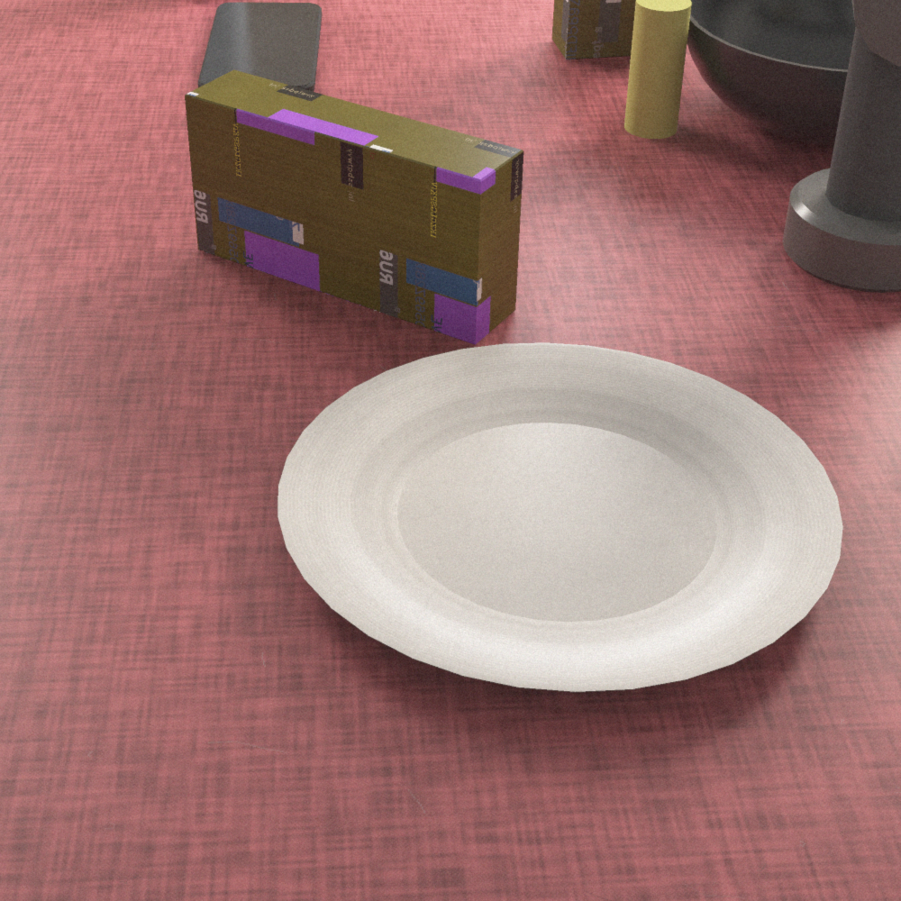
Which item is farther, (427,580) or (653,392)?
(653,392)

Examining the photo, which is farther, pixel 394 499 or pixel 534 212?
pixel 534 212

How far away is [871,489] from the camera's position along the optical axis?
68.1cm

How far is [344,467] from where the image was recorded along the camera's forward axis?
0.668 metres

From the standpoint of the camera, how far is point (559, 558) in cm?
63.3

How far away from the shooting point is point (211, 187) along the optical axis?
2.679 ft

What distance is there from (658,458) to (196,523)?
0.682 ft

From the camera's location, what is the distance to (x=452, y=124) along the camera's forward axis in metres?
0.989

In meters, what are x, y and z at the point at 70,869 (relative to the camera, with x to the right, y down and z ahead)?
(-0.126, 0.138, 0.505)

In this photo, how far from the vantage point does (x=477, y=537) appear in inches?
25.29

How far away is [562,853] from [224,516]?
0.224 meters

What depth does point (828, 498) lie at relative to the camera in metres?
0.649

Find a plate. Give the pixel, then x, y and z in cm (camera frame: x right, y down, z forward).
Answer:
[559, 516], at (4.7, 2.8, 65.5)

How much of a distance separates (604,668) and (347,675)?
0.319 ft

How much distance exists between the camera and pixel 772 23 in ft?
3.456

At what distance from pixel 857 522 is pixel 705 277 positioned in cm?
21.6

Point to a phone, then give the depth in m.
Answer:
(265,42), 1.075 m

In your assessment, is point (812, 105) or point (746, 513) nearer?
point (746, 513)

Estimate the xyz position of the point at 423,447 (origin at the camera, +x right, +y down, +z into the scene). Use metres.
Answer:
(-0.012, -0.001, 0.691)
